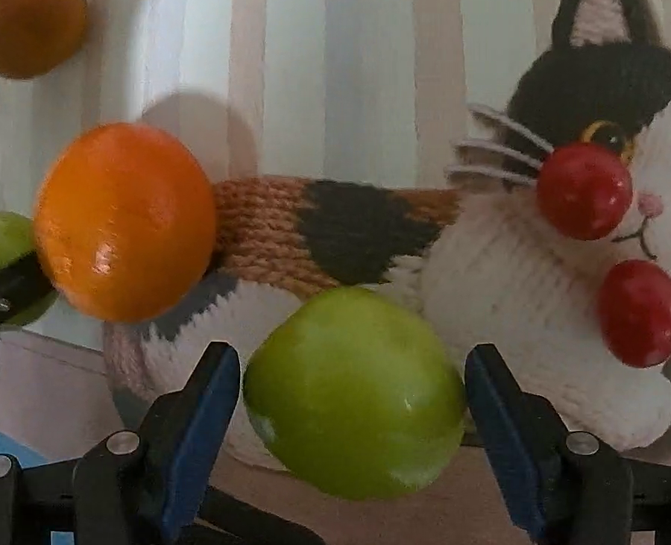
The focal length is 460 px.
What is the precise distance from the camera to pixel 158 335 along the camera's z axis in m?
0.178

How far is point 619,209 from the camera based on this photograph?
0.332ft

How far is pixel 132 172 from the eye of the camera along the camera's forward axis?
0.120 metres

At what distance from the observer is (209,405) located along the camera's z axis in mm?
91

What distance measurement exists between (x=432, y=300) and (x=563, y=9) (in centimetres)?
10.0

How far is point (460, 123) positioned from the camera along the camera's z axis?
0.127 metres

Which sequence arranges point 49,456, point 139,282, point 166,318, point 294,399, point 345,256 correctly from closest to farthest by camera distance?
point 294,399, point 139,282, point 345,256, point 166,318, point 49,456

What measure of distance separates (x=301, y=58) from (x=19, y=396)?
25.8 centimetres

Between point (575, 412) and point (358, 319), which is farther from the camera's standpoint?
point (575, 412)

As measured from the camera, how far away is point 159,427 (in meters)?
0.080

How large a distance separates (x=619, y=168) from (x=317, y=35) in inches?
3.95

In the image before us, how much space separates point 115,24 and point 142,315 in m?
0.124

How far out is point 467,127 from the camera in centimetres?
12.7

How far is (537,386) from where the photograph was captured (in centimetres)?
13.5

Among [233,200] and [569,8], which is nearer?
[569,8]

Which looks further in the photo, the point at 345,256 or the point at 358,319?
the point at 345,256

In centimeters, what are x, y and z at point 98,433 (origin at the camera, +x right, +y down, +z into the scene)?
(-12.4, 8.7, 20.9)

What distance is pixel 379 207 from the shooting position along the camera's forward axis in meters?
0.140

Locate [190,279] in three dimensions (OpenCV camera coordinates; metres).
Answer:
(-0.045, 0.003, 0.137)

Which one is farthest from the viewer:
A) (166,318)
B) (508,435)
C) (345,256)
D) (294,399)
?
(166,318)

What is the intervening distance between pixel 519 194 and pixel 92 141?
130 mm

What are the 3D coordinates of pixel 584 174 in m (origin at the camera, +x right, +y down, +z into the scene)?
(0.064, -0.024, 0.104)

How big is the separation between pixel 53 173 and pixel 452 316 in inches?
5.29
